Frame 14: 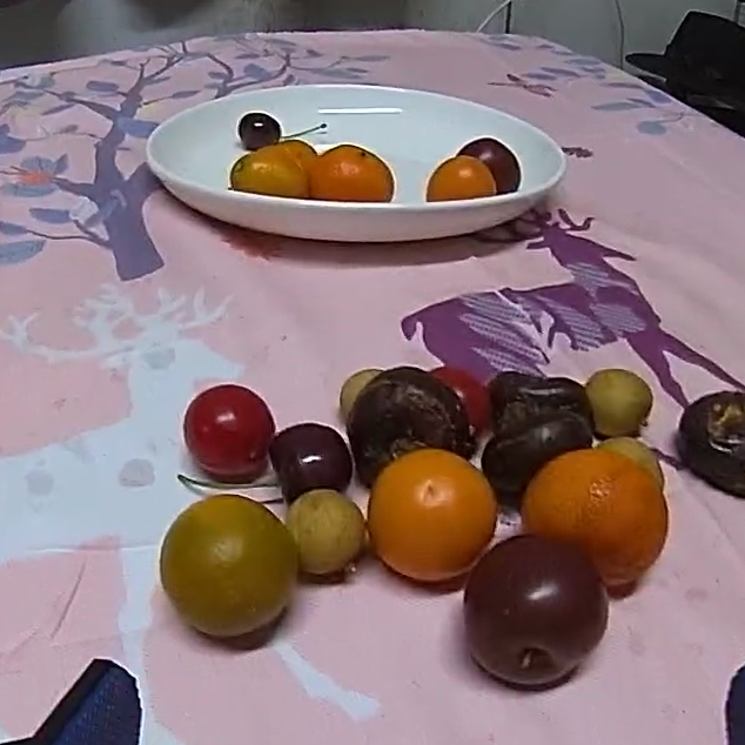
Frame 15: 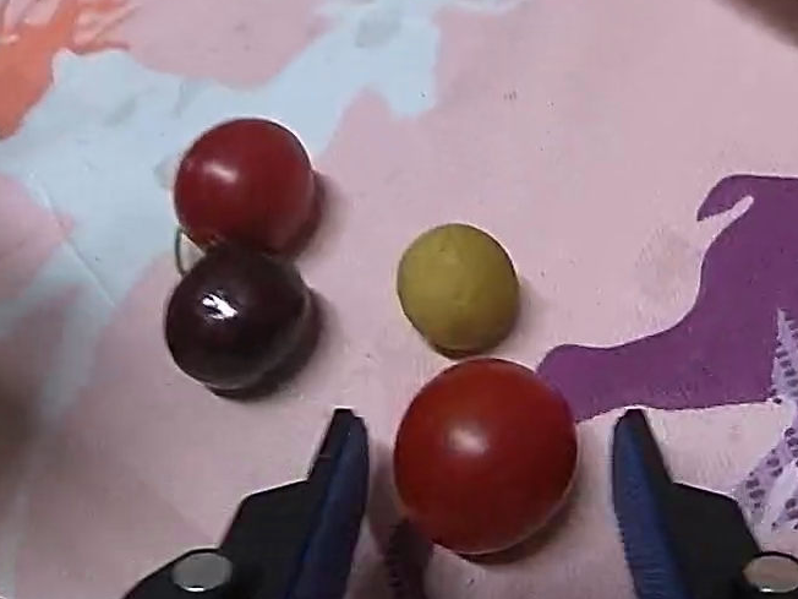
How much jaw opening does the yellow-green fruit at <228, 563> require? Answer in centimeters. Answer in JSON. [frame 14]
{"answer_cm": 3.7}

